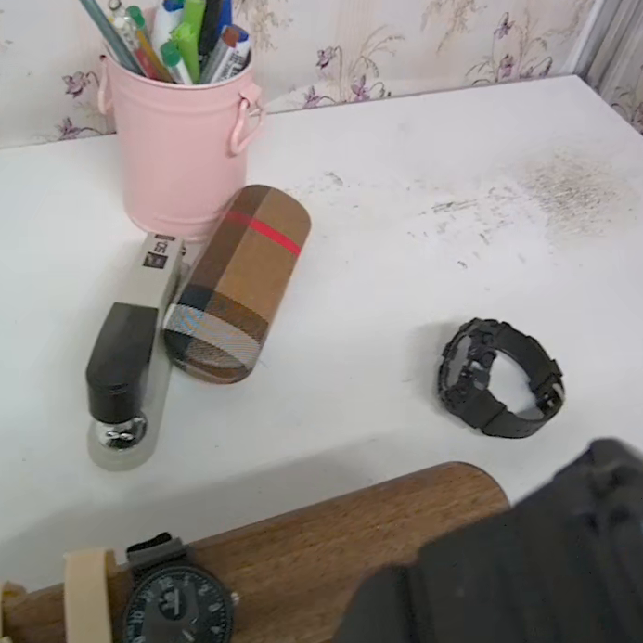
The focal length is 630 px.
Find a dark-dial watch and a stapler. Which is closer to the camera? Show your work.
Dark-dial watch: pixel (181, 605), depth ≈ 22.5 cm
Stapler: pixel (132, 365), depth ≈ 32.2 cm
Comparison: 22.5 < 32.2
Closer to the camera: dark-dial watch
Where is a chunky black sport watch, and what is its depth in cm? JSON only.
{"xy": [484, 334], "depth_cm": 38.2}
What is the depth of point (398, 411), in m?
0.404
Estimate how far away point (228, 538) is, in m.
0.247
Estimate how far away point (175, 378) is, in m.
0.392
